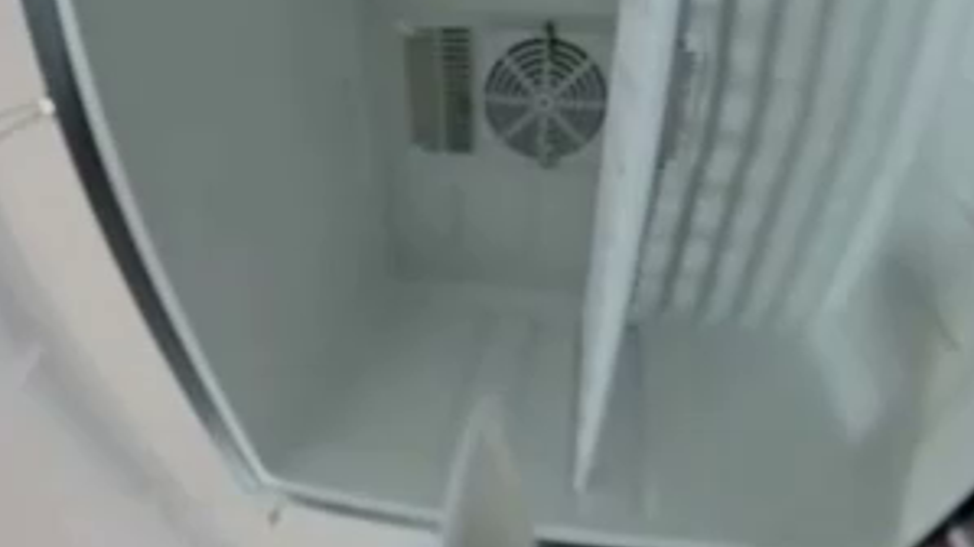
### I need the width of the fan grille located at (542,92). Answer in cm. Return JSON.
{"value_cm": 8.2}

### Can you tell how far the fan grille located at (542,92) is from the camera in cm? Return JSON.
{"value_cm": 29.8}

